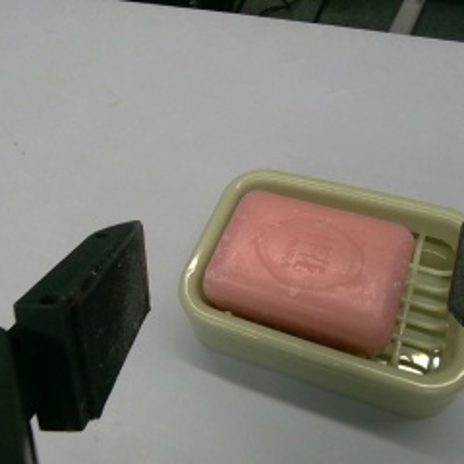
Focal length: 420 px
Query: I'd like to know the width of the pink soap bar near (x=306, y=273).
[a] 5.3 cm [b] 2.8 cm [c] 0.8 cm [d] 1.5 cm
Result: a
Query: What's the camera's distance to the soap dish near (x=408, y=381)?
[a] 8.3 cm [b] 15.1 cm
Result: b
Query: Measure the pink soap bar near (x=306, y=273) for me, longest side.
[a] 16.2 cm [b] 7.5 cm
Result: b
